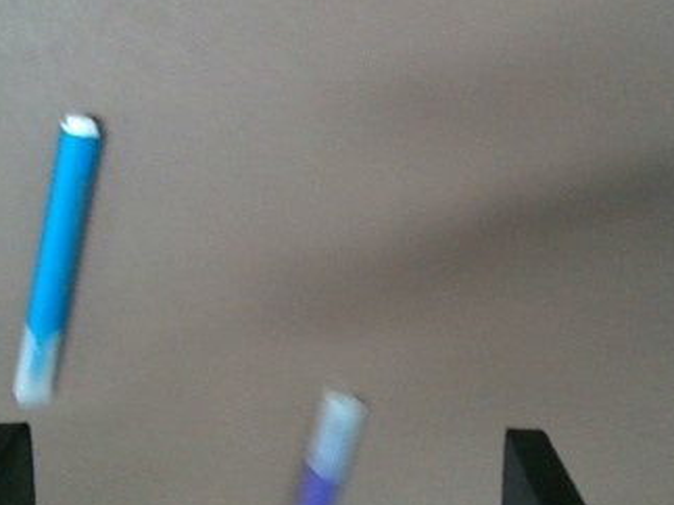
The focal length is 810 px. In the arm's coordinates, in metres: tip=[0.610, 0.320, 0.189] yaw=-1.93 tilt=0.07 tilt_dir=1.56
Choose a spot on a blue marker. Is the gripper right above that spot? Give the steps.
Blue marker: at (82, 138)
Spot straight below the gripper: (331, 227)
Offset right in the picture ≈ -0.104 m
Offset up in the picture ≈ 0.042 m
Picture right, in the arm's axes = (cos(yaw), sin(yaw)) = (cos(-1.93), sin(-1.93)) = (-0.352, -0.936)
Picture up, in the arm's axes = (-sin(yaw), cos(yaw)) = (0.936, -0.352)
Move = offset right * picture right + offset up * picture up = -0.104 * (-0.352, -0.936) + 0.042 * (0.936, -0.352) = (0.076, 0.083) m
Target = tip + move = (0.610, 0.320) + (0.076, 0.083) = (0.686, 0.403) m
Distance to move = sqrt(0.076^2 + 0.083^2) = 0.113 m
Lined up (within 0.02 m)? 0.113 >= 0.02, so no
